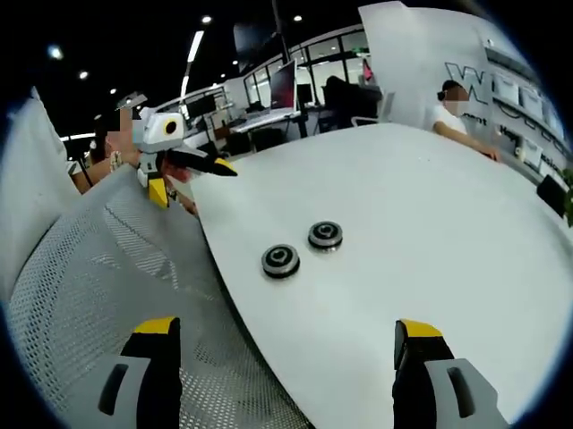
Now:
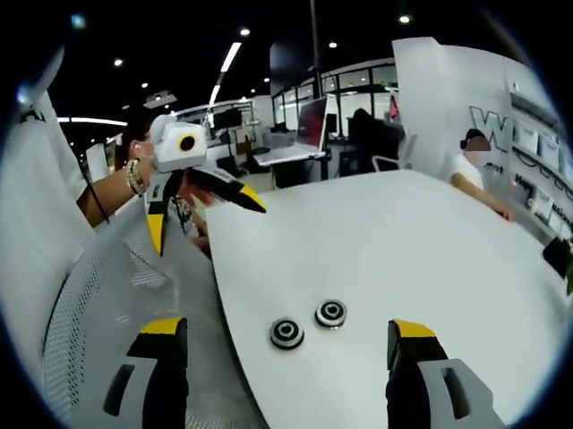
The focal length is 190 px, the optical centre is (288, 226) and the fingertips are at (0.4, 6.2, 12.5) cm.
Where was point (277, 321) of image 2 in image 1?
[269, 249]
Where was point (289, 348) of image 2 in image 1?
[284, 275]
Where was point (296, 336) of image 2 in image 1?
[291, 261]
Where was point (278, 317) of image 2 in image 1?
[270, 246]
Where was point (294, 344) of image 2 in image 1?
[288, 270]
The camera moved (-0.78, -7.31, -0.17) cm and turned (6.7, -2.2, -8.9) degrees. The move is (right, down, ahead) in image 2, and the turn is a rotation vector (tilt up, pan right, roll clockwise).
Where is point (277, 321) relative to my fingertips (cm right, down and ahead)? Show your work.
In image 1: (269, 249)
Lens distortion: too large to triangulate
Estimated depth ≈ 22.3 cm
Right of the camera ≈ -1.4 cm
Down from the camera ≈ 12.2 cm
Offset = (right, down, depth) − fingertips = (-1.4, 12.2, 22.3) − (0.4, 6.2, 12.5) = (-1.8, 6.0, 9.8) cm
Between the fingers? no
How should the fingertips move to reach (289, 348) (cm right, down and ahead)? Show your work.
In image 1: (284, 275)
Lens distortion: too large to triangulate
Estimated depth ≈ 19.7 cm
Right of the camera ≈ 0.1 cm
Down from the camera ≈ 14.8 cm
Offset = (right, down, depth) − fingertips = (0.1, 14.8, 19.7) − (0.4, 6.2, 12.5) = (-0.3, 8.6, 7.2) cm
Between the fingers? no
